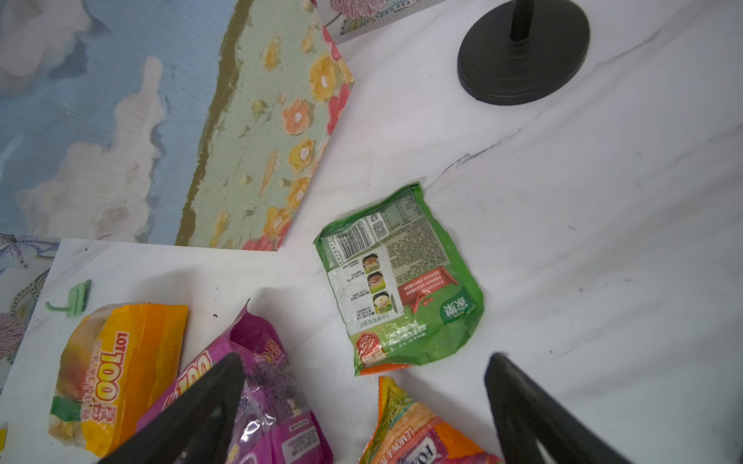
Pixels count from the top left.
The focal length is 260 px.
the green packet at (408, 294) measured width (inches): 4.8
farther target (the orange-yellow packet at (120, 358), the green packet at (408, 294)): orange-yellow packet
